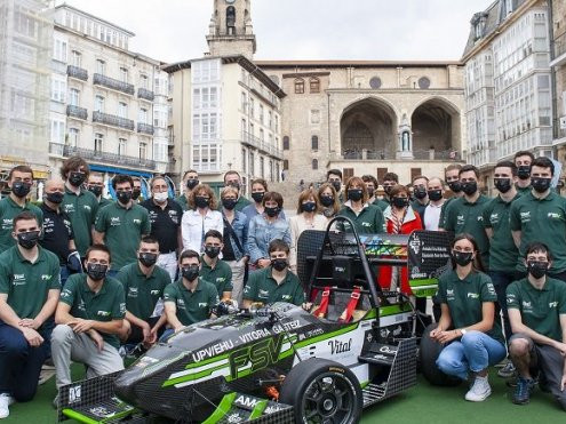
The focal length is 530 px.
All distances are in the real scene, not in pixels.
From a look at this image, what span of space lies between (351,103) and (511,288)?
5194 cm

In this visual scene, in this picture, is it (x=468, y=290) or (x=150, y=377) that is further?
(x=468, y=290)

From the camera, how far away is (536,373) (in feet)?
16.9

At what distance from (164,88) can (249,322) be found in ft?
150

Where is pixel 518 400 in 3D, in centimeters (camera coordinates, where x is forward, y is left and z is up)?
(491, -216, -173)

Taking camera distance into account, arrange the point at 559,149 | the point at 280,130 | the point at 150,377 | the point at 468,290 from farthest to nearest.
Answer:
1. the point at 280,130
2. the point at 559,149
3. the point at 468,290
4. the point at 150,377

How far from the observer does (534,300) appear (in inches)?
203

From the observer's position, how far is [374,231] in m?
6.89

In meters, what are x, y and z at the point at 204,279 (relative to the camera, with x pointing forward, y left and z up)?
(6.15, 0.93, -0.79)

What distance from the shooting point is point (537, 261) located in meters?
5.04

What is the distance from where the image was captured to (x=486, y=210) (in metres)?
6.21

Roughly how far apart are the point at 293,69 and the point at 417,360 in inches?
2313

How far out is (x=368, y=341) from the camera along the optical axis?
5022 millimetres

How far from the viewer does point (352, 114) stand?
6101cm

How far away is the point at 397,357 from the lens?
473 centimetres

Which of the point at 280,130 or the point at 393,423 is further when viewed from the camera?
the point at 280,130

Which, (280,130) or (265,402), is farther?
(280,130)

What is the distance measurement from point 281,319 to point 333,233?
1600 mm

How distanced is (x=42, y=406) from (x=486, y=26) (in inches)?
1642

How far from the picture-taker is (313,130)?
59064 millimetres

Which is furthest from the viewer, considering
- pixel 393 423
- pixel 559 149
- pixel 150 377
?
pixel 559 149

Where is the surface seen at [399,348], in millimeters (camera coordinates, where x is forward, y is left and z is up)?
(4767, -1045, -1221)

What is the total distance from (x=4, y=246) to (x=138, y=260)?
55.3 inches
